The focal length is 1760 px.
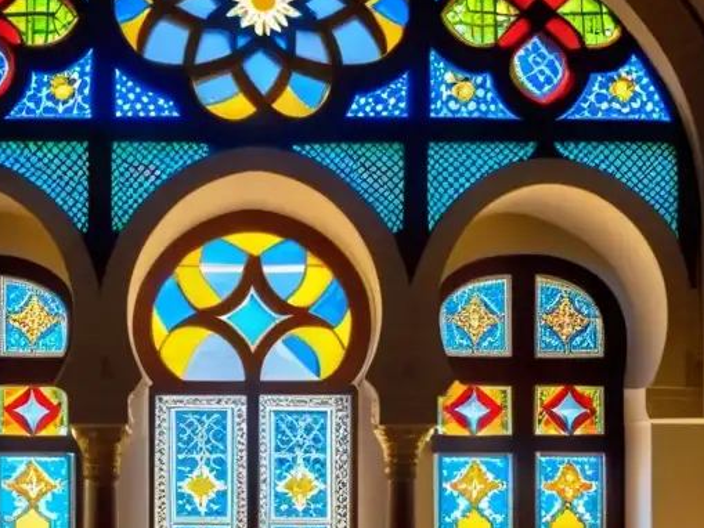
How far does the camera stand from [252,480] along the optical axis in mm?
11230

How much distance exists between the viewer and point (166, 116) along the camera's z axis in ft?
34.8

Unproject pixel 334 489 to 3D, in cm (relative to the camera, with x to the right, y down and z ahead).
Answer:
(-12, 145, 1131)

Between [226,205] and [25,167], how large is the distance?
53.9 inches

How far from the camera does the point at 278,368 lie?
11400 millimetres

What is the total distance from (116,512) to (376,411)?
5.61 feet

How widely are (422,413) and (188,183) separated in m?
1.94

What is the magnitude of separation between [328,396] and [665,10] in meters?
3.20

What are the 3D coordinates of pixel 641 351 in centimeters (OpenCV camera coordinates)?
(180, 55, 1104)

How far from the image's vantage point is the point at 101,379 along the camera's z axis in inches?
404

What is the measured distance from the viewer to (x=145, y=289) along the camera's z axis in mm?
11187

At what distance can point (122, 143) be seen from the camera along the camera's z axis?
10.5m

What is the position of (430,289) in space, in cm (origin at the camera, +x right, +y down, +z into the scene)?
(47, 15, 1050)

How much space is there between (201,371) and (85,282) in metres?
1.31

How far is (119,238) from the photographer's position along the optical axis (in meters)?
10.4

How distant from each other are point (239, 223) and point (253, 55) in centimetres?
115

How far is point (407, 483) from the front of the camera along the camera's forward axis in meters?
10.6

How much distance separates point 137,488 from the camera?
1117 centimetres
